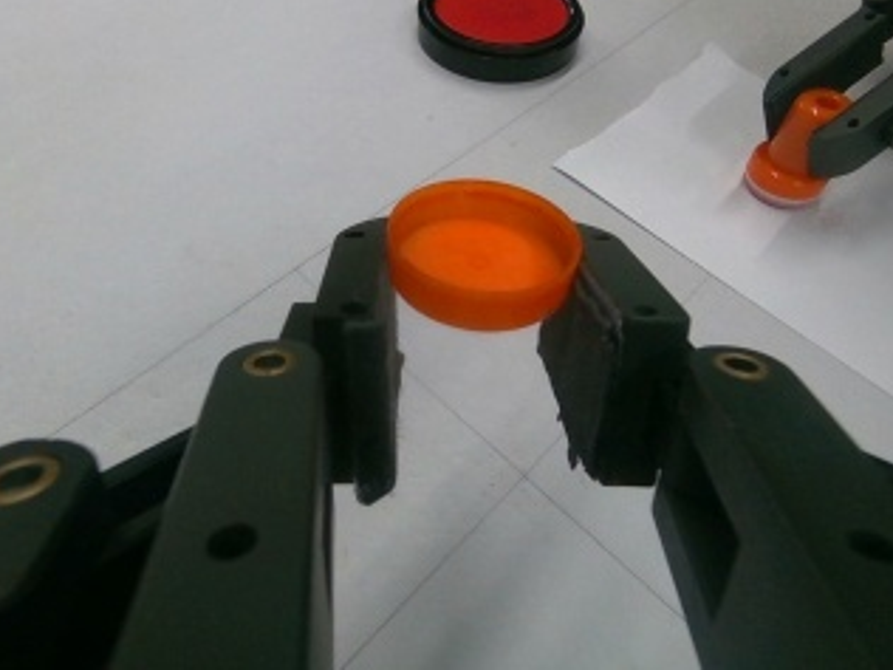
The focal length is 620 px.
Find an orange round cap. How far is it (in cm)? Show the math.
Location: (781, 182)
Edges: (777, 206), (810, 92)
Size in the image = √((810 − 777)² + (206 − 92)²) = 119 px
Real size ≈ 3.7 cm
Depth = focal length × real size / size in the image = 620 × 3.7 / 119 = 19.3 cm
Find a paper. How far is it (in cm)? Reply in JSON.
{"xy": [888, 267], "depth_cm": 20.0}
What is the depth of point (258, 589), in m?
0.049
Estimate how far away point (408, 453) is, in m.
0.159
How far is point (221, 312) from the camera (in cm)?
18.0
